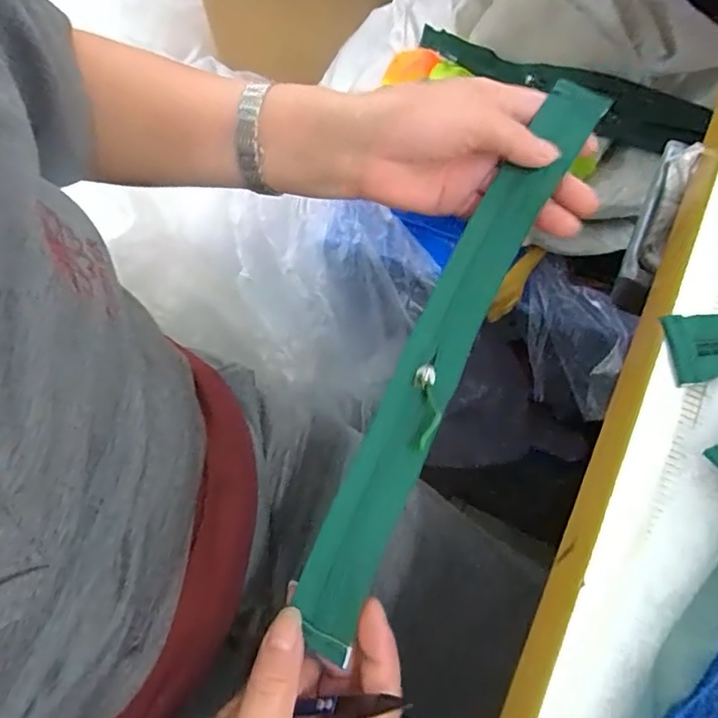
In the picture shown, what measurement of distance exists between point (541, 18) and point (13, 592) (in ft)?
1.980

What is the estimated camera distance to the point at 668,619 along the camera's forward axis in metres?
0.196

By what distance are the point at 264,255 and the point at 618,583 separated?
1.602ft

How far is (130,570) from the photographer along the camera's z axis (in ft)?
0.787

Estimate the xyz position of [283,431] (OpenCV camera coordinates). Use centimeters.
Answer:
(-5.4, 5.2, 38.9)

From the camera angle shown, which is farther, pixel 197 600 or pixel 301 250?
pixel 301 250

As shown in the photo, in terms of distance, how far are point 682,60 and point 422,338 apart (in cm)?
50.8

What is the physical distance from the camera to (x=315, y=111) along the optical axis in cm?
27.4

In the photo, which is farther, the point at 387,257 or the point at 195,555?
the point at 387,257

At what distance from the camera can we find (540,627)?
22.2cm

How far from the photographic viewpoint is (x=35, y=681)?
214 mm

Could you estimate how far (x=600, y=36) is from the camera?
0.521 meters

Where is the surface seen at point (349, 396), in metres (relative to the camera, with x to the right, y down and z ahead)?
(-0.011, 0.043, 0.625)

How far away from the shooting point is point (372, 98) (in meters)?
0.267

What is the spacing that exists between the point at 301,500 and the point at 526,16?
49.7cm

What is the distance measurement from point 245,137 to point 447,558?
285 mm

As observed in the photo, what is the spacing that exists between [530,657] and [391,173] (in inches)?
9.12

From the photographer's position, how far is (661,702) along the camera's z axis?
18.5 centimetres

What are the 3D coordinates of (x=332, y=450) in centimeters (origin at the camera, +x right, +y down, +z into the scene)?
(-1.9, 6.5, 38.6)

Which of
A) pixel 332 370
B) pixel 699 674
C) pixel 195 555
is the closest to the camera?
pixel 699 674

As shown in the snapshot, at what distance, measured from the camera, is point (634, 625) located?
0.198 meters

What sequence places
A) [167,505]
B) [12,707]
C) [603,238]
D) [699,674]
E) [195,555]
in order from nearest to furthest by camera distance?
[699,674]
[12,707]
[167,505]
[195,555]
[603,238]

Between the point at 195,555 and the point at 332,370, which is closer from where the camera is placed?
the point at 195,555
